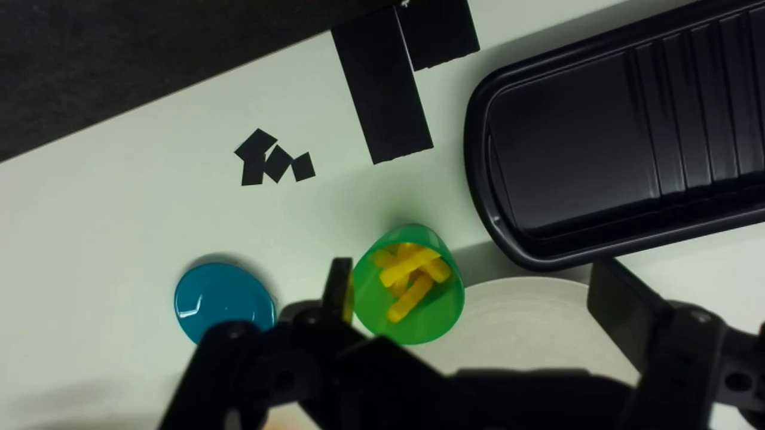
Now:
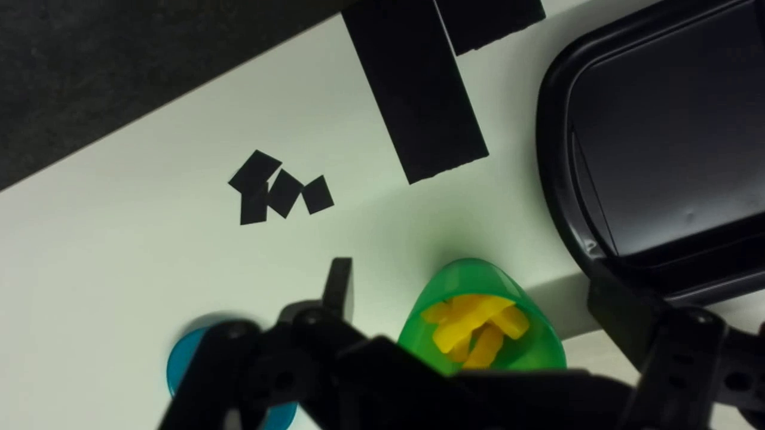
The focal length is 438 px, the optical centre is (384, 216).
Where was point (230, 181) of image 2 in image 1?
[236, 151]
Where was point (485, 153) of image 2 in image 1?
[431, 145]
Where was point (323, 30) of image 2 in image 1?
[314, 42]
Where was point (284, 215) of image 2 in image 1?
[276, 180]
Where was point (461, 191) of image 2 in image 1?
[411, 172]
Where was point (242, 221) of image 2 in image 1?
[243, 182]
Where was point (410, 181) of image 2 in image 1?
[374, 162]
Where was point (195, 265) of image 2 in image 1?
[202, 214]
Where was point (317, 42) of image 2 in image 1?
[310, 51]
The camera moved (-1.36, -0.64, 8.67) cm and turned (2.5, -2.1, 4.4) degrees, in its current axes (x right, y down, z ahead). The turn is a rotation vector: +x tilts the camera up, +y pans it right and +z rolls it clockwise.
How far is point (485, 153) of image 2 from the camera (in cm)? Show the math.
Match in image 1: (431, 145)
Lens distortion: small
Without the rotation = (431, 145) rotated by (-2.5, 2.1, -4.4) degrees = (442, 160)
Shift in x = 442 - 485 = -43 px
Pixels from centre = 442 - 384 = 58 px
Depth = (focal length * move right - pixels from centre * move ahead) / shift = (438 * (-1.36) - 58 * 8.67) / (-43) = (-595.68 - 502.86) / (-43) = -1098.54 / (-43) = 25.5 cm
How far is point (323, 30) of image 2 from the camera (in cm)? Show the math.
Match in image 1: (314, 42)
Lens distortion: small
Without the rotation = (314, 42) rotated by (-2.5, 2.1, -4.4) degrees = (319, 70)
Shift in y = 70 - 30 = 40 px
Pixels from centre = 70 - 216 = -146 px
Depth = (focal length * move down - pixels from centre * move ahead) / shift = (438 * (-0.64) - (-146) * 8.67) / 40 = (-280.32 - (-1265.82)) / 40 = 985.5 / 40 = 24.6 cm
